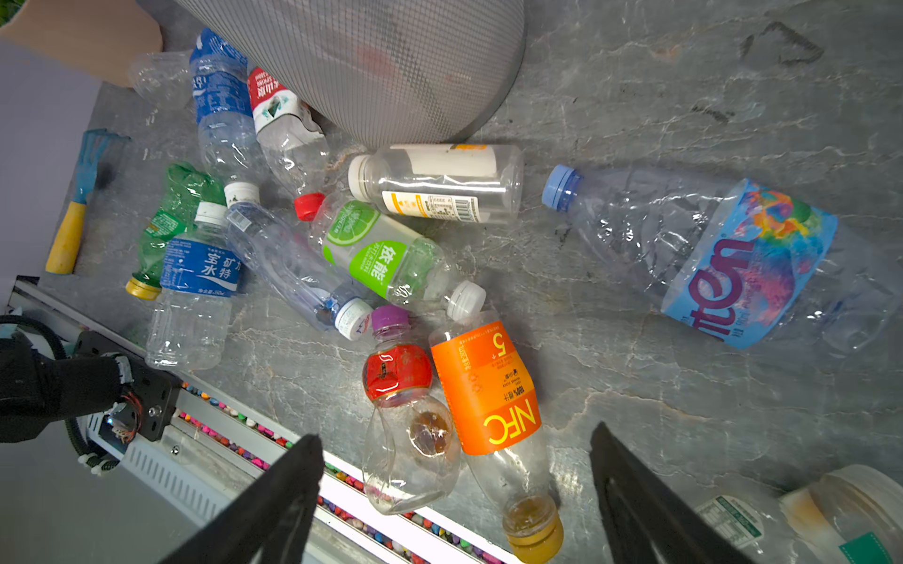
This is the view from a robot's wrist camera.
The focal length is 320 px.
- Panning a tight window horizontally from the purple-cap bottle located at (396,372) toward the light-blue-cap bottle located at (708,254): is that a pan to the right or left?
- right
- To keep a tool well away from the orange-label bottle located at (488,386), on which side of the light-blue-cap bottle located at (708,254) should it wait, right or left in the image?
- right
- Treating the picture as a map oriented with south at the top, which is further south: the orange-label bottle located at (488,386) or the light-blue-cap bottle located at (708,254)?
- the light-blue-cap bottle
